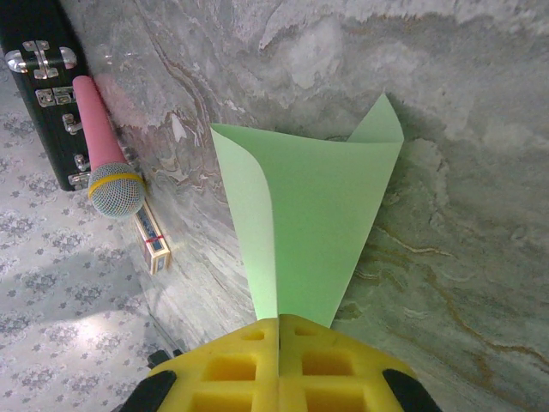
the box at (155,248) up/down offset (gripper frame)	Down: 0.115m.
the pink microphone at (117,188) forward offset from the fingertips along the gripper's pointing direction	0.219m.
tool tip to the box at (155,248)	0.281m.
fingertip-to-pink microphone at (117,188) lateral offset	Left: 0.148m.
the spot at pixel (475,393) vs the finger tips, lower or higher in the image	Lower.
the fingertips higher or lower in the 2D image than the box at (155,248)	Lower.
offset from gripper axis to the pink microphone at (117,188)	Left: 0.148m, then down: 0.045m.
